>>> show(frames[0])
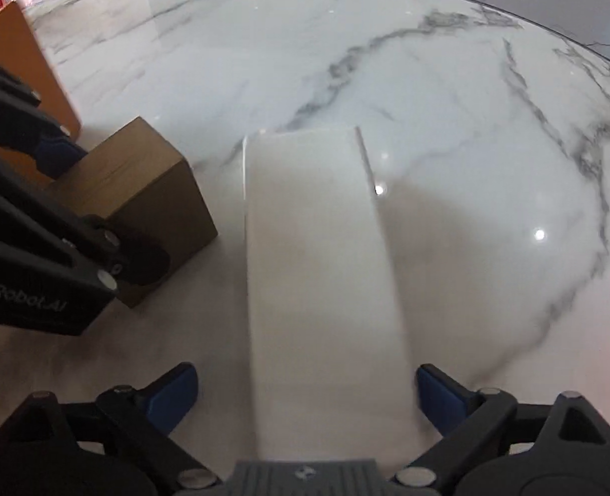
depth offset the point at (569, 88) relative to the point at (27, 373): 4 inches
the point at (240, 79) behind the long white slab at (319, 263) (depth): 4 inches
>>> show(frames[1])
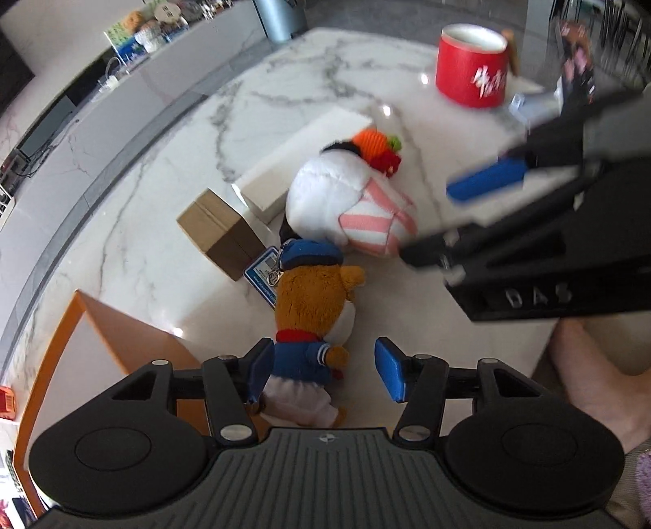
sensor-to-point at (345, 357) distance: 7 inches
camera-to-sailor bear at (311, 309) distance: 7 inches
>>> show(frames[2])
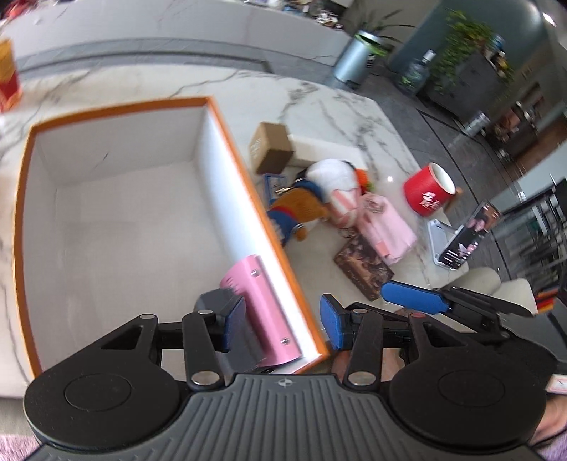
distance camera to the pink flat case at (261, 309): 9 inches
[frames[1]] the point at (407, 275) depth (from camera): 10 inches
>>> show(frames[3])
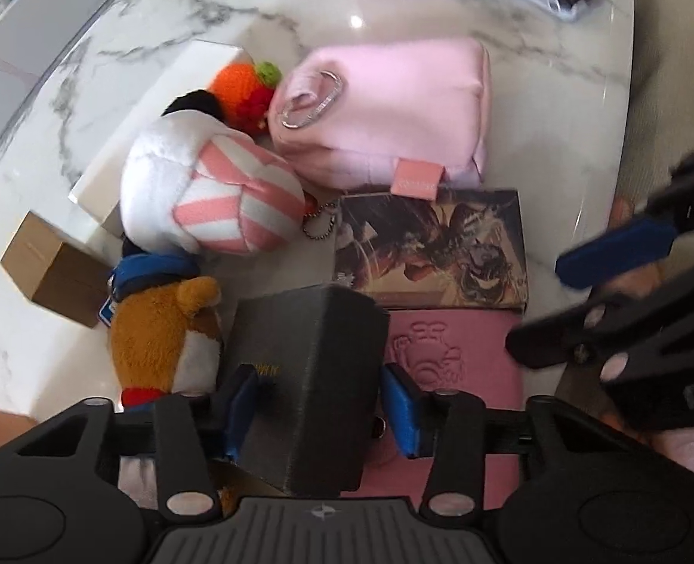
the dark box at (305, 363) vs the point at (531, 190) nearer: The dark box at (305, 363)
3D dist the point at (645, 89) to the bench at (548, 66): 4 inches
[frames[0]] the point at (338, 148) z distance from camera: 7 inches
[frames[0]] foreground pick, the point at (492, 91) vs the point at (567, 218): The point at (567, 218)
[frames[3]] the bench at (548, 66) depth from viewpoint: 9 inches
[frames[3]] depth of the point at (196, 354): 7 inches
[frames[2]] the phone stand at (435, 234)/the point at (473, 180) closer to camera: The phone stand at (435, 234)
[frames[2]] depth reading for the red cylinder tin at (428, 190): 19 inches
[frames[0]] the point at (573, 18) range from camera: 40 inches
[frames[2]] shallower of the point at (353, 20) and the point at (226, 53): The point at (226, 53)
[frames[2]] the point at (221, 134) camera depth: 10 inches
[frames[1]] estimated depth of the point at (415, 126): 12 inches
